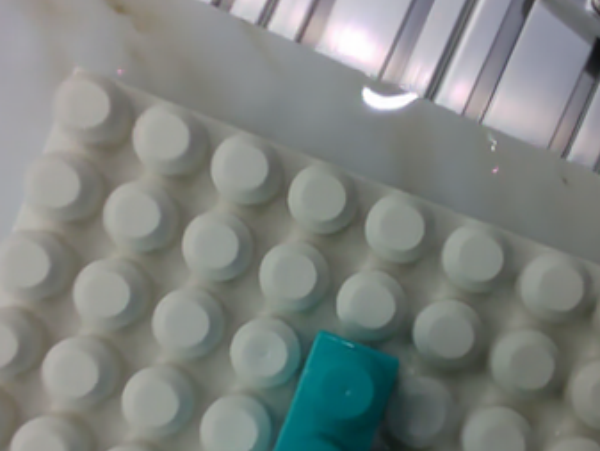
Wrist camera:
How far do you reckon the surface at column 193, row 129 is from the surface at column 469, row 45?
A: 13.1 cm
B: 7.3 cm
A
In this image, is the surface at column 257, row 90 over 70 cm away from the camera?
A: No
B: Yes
A
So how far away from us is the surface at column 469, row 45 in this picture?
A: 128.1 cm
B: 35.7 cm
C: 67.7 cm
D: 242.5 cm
B
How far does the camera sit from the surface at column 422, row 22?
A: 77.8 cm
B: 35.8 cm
B
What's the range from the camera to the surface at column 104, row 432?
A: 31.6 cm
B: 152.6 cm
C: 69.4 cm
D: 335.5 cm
A
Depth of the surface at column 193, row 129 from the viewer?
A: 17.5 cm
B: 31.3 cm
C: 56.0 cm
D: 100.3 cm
B
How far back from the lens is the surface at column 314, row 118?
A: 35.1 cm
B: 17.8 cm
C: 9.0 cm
A
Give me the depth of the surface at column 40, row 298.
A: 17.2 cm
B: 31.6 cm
B
